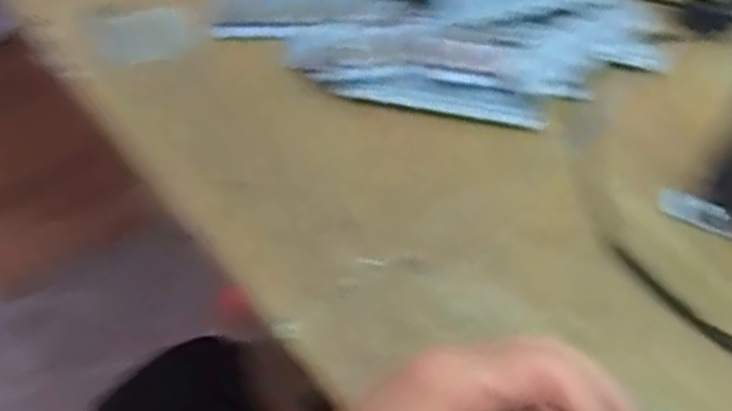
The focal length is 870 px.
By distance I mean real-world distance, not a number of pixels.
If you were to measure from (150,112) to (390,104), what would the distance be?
124mm

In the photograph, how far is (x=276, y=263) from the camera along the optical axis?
42.4 centimetres

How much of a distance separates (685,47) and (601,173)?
0.11 m

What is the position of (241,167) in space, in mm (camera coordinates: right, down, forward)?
(-61, -19, 443)

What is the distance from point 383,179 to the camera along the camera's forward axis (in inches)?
17.92

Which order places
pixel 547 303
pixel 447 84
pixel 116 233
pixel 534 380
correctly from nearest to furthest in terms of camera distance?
pixel 534 380 → pixel 547 303 → pixel 447 84 → pixel 116 233

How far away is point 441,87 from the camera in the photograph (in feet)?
1.56

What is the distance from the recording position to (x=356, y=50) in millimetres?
482

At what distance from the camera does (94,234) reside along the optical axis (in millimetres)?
1263

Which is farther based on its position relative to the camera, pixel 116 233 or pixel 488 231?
pixel 116 233

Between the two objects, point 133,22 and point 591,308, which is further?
point 133,22

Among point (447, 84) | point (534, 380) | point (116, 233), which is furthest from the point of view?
point (116, 233)

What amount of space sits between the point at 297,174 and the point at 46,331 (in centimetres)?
93.8

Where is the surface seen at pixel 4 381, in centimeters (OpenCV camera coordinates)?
(-46.5, 22.8, 120.0)

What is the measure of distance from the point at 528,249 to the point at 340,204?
98 mm

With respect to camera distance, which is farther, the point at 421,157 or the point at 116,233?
the point at 116,233

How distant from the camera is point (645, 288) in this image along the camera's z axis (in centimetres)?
43.4

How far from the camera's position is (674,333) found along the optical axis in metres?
0.42

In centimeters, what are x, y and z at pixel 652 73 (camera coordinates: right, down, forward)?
(16.5, -7.6, 48.5)

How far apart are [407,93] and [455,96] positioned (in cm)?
2.7

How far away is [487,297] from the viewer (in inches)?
16.82

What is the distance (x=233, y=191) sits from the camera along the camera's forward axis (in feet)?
1.43

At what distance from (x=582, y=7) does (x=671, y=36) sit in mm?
57
